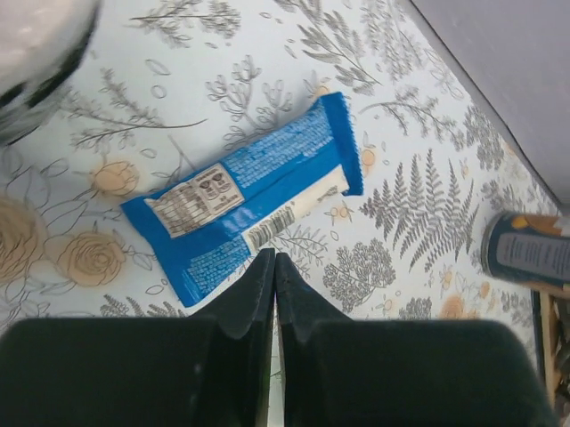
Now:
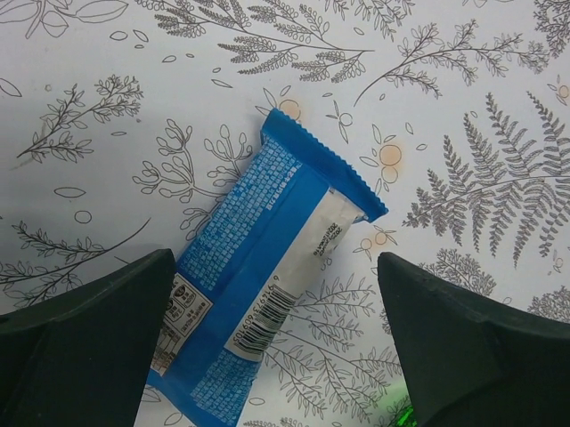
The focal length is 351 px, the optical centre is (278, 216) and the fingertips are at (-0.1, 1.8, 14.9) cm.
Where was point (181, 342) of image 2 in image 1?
[210, 218]
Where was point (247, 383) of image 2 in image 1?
[236, 266]
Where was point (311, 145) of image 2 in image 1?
[344, 129]
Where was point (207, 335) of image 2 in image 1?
[233, 221]
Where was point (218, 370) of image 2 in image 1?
[227, 248]
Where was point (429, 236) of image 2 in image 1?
[371, 225]
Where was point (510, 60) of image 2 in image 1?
[447, 134]
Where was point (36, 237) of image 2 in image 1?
[116, 88]
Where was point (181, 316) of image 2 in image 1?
[215, 197]
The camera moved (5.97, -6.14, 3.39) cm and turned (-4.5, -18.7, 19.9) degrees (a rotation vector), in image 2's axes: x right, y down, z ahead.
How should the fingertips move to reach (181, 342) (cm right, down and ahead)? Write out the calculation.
In image 1: (210, 218)
Lens distortion: small
Corrected for the turn = (210, 218) rotated by (4.5, 18.7, -19.9) degrees = (323, 194)
Disparity in y = 194 − 342 = -148 px
Pixels from centre = 194 − 216 = -22 px
Depth = (focal length × move down − pixels from centre × move ahead) ÷ disparity = (351 × (-6.14) − (-22) × 3.39) ÷ (-148) = (-2155.14 − (-74.58)) ÷ (-148) = -2080.56 ÷ (-148) = 14.1 cm
Right of the camera = (x − centre x) × depth ÷ focal length = (181 − 278) × 14.1 ÷ 351 = -3.9 cm
Down from the camera = (y − centre y) × depth ÷ focal length = (342 − 216) × 14.1 ÷ 351 = 5.1 cm
From the fingertips = (right, down, depth) − fingertips = (-3.9, 5.1, 14.1) − (-0.1, 1.8, 14.9) = (-3.8, 3.3, -0.8) cm
Between the fingers? maybe
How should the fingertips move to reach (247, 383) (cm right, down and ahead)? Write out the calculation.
In image 1: (236, 266)
Lens distortion: small
Corrected for the turn = (236, 266) rotated by (4.5, 18.7, -19.9) degrees = (365, 231)
Disparity in y = 231 − 383 = -152 px
Pixels from centre = 231 − 216 = 15 px
Depth = (focal length × move down − pixels from centre × move ahead) ÷ disparity = (351 × (-6.14) − 15 × 3.39) ÷ (-152) = (-2155.14 − 50.85) ÷ (-152) = -2205.99 ÷ (-152) = 14.5 cm
Right of the camera = (x − centre x) × depth ÷ focal length = (247 − 278) × 14.5 ÷ 351 = -1.3 cm
Down from the camera = (y − centre y) × depth ÷ focal length = (383 − 216) × 14.5 ÷ 351 = 6.9 cm
From the fingertips = (right, down, depth) − fingertips = (-1.3, 6.9, 14.5) − (-0.1, 1.8, 14.9) = (-1.2, 5.1, -0.4) cm
Between the fingers? no
